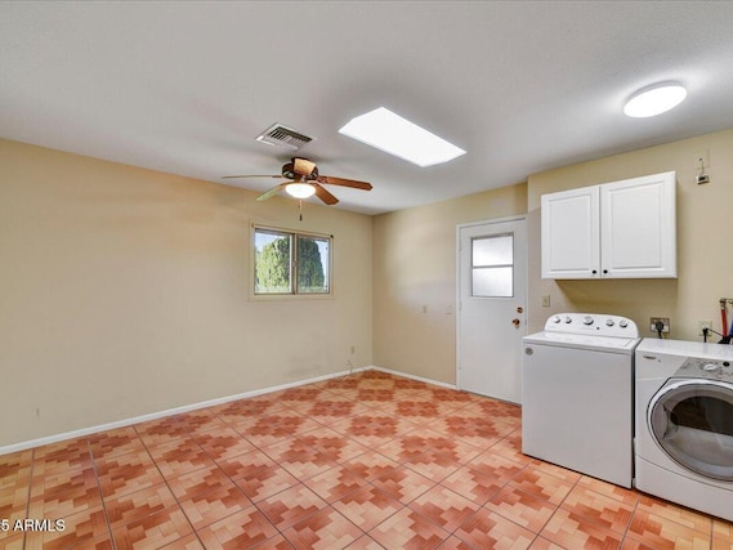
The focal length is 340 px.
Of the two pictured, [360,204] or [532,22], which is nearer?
[532,22]

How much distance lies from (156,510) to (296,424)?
54.6 inches

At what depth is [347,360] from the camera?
5.21 metres

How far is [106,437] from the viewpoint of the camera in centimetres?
313

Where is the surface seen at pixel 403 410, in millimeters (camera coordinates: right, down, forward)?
(423, 1487, 3676)

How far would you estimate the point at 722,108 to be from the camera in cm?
207

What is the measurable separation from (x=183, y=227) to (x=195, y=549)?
9.77 feet

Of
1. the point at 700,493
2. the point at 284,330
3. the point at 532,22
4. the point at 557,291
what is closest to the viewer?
the point at 532,22

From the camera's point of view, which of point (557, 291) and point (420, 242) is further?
point (420, 242)

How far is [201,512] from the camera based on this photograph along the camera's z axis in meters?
2.08

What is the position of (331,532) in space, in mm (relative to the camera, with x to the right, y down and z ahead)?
(-186, 1425, 1870)

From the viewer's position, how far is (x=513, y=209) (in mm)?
3815

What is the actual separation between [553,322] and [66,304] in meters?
4.38

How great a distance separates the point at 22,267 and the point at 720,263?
5.51 metres

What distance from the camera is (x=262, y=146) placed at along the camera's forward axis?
9.46 feet

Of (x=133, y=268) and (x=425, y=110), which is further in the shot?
(x=133, y=268)

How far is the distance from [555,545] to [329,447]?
1742 millimetres

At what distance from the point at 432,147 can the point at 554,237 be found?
136 centimetres

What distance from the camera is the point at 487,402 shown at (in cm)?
387

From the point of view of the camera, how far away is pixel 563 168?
3150mm

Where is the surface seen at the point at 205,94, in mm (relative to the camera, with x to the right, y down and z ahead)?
(-990, -1120, 2140)

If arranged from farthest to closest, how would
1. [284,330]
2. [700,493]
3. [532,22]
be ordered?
[284,330] > [700,493] > [532,22]

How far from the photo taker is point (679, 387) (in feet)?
6.53
